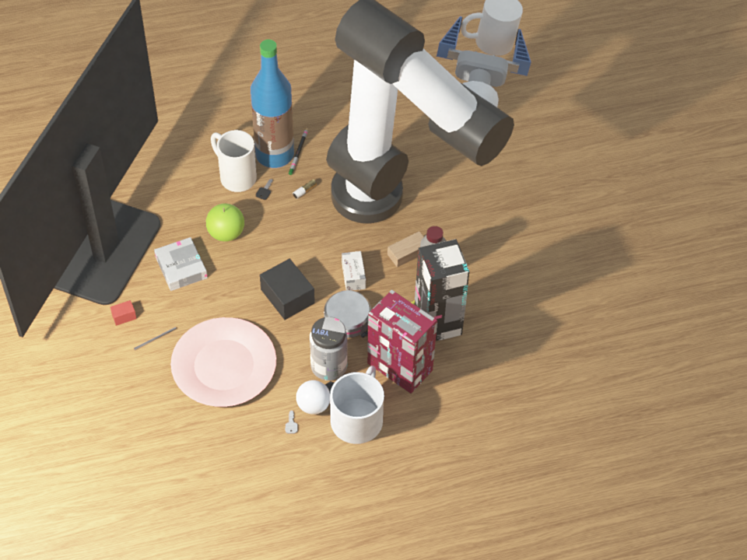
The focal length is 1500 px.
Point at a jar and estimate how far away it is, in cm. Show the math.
Location: (328, 348)
Opposite edges: (310, 348), (346, 348)
Size in the image = 346 - 310 = 36 px
Actual size ≈ 6.1 cm
Depth = focal length · actual size / size in the image = 1500 · 6.1 / 36 = 254.2 cm
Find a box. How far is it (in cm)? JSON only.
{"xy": [401, 341], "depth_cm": 252.4}
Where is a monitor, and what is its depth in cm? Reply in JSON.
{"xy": [79, 183], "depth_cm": 259.0}
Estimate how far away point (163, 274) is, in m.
2.766
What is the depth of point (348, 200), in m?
2.834
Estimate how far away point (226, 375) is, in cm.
264.5
